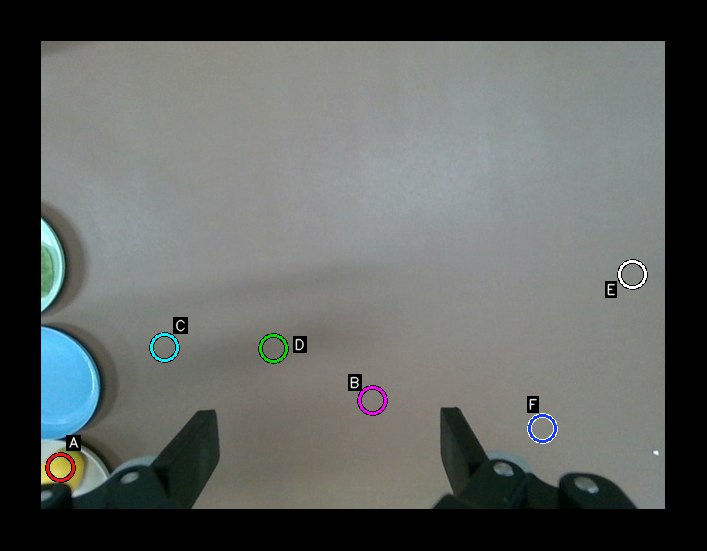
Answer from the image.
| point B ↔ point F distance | 29.0 cm |
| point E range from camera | 58.5 cm |
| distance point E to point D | 58.3 cm |
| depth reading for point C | 62.8 cm |
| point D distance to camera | 62.2 cm |
